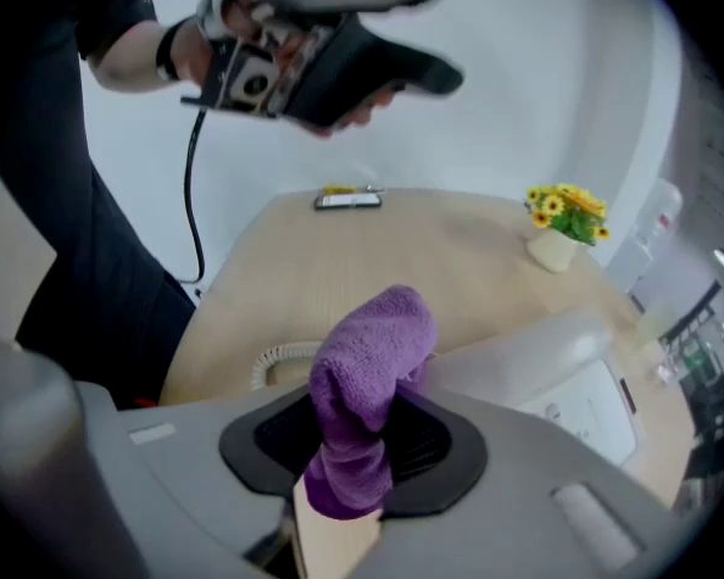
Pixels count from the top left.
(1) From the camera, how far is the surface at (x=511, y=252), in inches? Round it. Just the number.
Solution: 13
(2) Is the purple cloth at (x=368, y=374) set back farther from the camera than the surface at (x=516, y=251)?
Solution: no
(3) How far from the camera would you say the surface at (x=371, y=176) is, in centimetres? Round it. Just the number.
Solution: 54
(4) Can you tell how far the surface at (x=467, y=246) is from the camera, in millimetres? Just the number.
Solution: 328
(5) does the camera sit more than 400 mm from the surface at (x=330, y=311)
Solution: no
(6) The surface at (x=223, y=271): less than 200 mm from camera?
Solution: no
